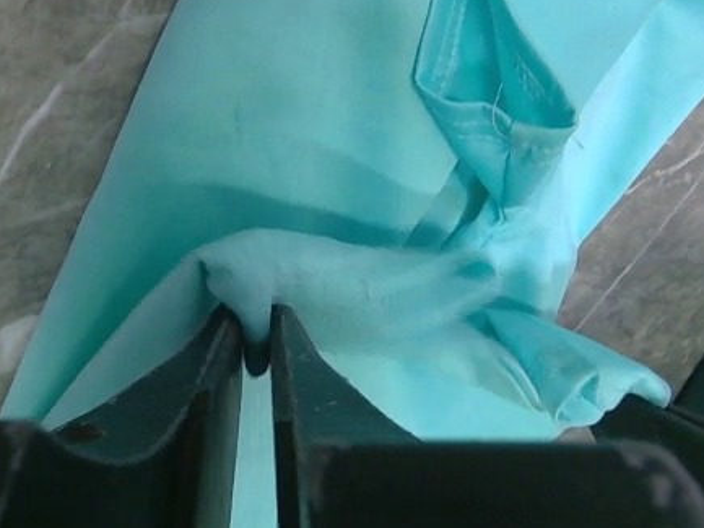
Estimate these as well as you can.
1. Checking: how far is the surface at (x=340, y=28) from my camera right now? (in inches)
7.1
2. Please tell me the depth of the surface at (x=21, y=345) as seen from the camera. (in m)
0.176
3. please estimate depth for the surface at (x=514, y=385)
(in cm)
24.1
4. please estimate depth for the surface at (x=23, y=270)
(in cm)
16.6
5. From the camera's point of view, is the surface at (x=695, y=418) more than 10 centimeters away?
Yes.
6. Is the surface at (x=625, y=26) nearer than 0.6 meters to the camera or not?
Yes.
